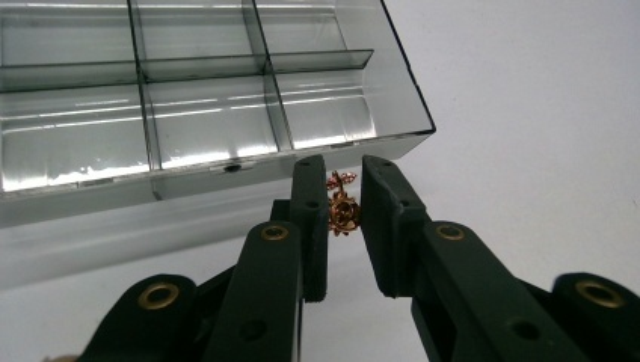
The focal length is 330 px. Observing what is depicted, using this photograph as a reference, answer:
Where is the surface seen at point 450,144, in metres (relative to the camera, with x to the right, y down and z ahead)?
(0.083, -0.024, 0.209)

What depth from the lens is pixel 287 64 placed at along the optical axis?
18.0 cm

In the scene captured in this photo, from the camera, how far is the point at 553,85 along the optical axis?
25.7cm

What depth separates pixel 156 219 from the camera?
0.148m

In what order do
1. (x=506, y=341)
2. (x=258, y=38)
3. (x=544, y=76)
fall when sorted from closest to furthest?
(x=506, y=341) < (x=258, y=38) < (x=544, y=76)

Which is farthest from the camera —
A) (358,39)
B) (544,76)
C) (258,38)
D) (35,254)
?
(544,76)

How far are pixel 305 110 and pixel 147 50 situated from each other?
9.0cm

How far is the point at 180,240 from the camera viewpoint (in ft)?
0.486

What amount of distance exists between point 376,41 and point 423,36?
0.248 ft

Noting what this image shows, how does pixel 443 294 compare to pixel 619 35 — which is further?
pixel 619 35

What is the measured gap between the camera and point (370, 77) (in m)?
0.192

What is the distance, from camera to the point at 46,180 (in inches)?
5.57

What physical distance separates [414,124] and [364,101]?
47 millimetres

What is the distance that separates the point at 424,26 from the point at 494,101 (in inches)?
2.92

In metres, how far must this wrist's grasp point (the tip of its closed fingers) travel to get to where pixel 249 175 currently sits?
0.050

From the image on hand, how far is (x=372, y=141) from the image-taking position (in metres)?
0.139

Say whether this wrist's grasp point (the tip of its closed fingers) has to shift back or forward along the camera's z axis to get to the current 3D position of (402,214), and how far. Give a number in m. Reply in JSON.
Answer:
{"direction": "back", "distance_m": 0.033}

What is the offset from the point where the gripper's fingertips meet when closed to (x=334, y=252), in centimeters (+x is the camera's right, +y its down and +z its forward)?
(-0.3, 3.4, 5.4)

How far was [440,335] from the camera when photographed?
0.225ft

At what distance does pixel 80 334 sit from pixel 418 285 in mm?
132

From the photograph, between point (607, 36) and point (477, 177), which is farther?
point (607, 36)

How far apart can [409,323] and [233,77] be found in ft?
0.522

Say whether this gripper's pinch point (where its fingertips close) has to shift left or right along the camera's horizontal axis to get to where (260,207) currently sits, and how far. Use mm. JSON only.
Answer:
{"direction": "left", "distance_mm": 40}

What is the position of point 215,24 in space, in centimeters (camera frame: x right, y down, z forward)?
(-6.1, -9.1, 18.9)

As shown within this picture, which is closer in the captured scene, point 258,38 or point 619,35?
point 258,38

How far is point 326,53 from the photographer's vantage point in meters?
0.177

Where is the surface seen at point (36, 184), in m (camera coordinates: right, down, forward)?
(-0.122, 0.001, 0.140)
